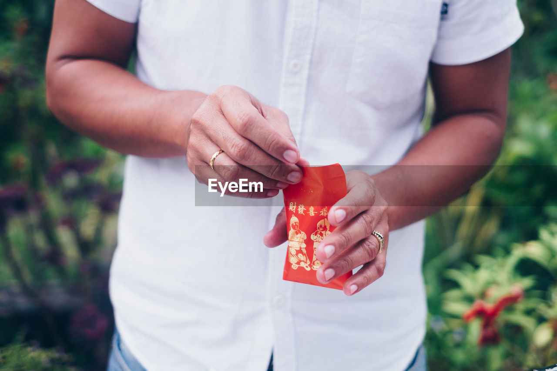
How far into the scene is the red envelope, counting from the camera?
around 47.1 cm
How long is the red envelope in reality?
around 10.5 cm
